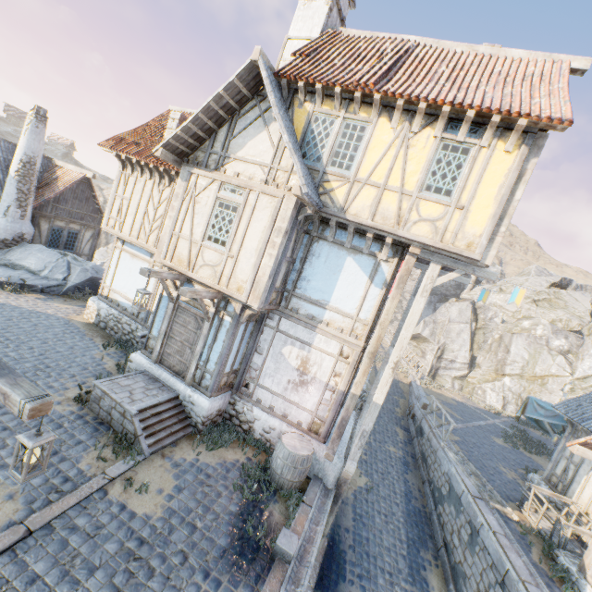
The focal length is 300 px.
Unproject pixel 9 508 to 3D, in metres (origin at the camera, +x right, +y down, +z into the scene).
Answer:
(-4.81, 3.57, 4.97)

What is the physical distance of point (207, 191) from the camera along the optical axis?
336 inches

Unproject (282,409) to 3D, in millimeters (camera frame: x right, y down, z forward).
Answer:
(-399, 3368, 8797)

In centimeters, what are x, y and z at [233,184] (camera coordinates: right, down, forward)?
(-172, -306, 813)

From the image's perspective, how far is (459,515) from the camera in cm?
1041

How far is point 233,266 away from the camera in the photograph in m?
8.06

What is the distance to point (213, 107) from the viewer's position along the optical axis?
8023 mm

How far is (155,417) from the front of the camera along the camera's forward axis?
764cm

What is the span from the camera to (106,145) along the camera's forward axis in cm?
1131

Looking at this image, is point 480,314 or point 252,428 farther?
point 480,314

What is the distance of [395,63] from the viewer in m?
7.82

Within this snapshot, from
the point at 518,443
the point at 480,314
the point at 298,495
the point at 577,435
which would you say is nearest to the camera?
the point at 298,495

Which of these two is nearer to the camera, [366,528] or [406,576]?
[406,576]

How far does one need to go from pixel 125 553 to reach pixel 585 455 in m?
11.2

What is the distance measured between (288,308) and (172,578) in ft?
19.8

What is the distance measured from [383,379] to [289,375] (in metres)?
2.69

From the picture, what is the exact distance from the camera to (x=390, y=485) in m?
12.7

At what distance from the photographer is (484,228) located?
21.8 ft

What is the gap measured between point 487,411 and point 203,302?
23.4m

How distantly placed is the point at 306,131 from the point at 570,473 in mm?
16024

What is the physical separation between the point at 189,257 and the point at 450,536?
13.0 m

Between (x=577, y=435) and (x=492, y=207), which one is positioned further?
(x=577, y=435)

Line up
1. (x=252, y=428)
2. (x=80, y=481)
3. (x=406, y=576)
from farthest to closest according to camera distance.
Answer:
1. (x=406, y=576)
2. (x=252, y=428)
3. (x=80, y=481)
